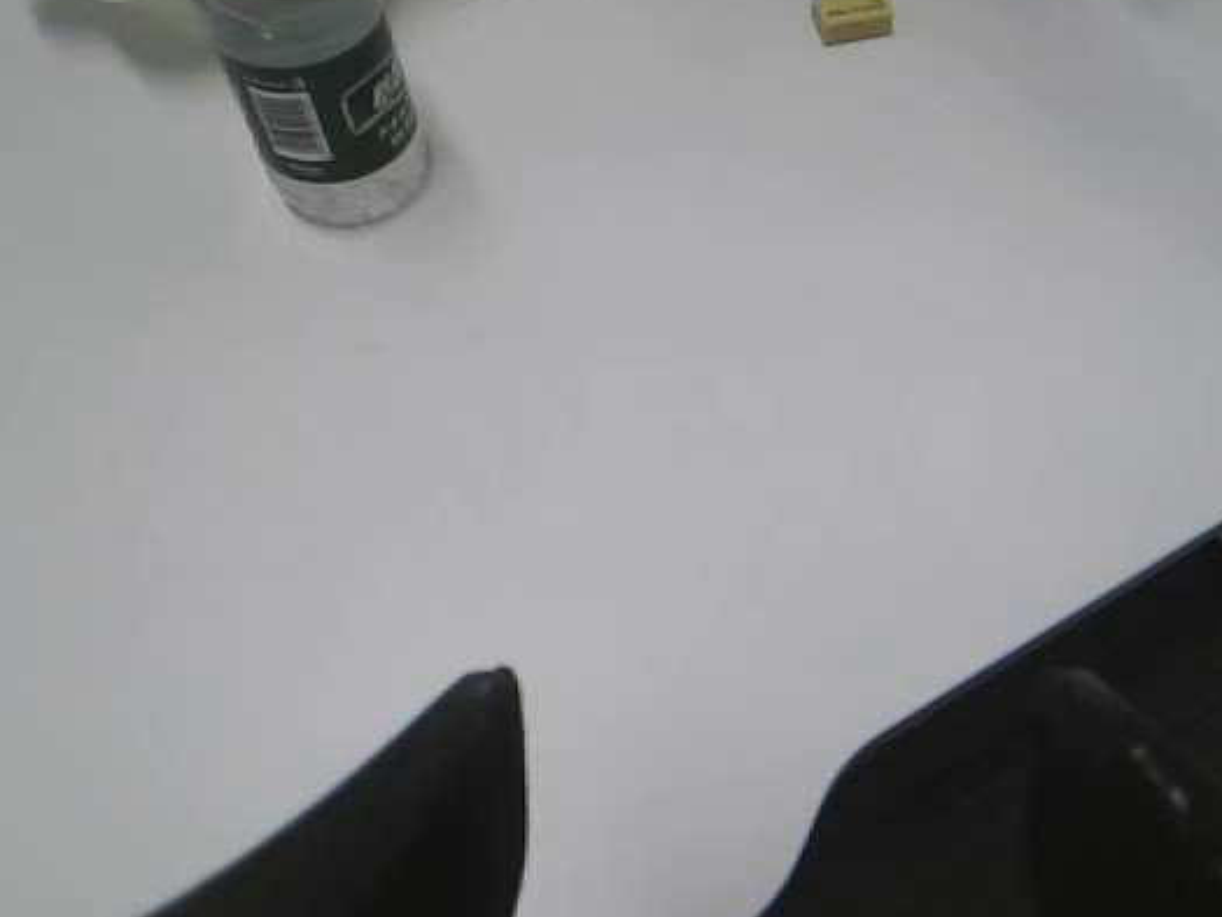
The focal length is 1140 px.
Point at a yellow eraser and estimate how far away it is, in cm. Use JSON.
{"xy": [847, 15], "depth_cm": 49.4}
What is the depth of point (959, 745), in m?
1.007
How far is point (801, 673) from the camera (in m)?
0.344
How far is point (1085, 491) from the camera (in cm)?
38.0
